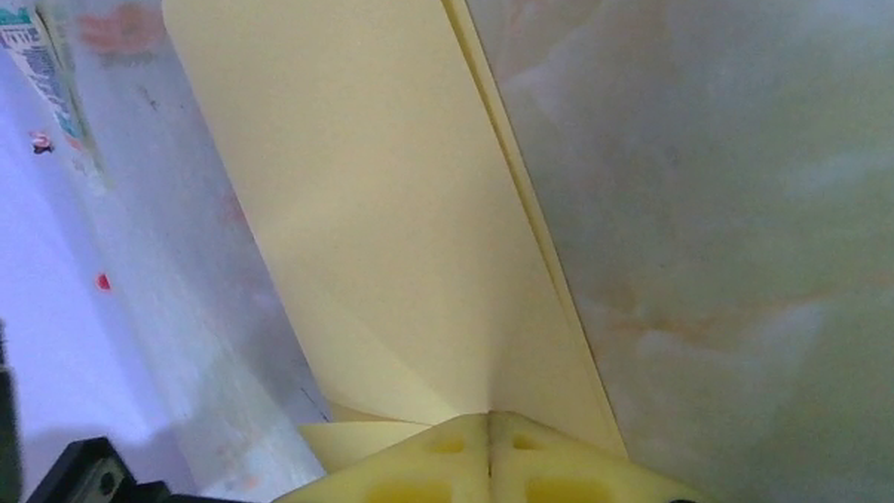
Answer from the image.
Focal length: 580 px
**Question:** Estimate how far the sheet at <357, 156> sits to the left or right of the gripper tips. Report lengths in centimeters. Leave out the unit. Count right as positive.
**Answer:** -2.2

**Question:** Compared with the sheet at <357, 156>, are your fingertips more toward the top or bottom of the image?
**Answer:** bottom

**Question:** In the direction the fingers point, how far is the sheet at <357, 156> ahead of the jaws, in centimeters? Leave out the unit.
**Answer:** 2.3

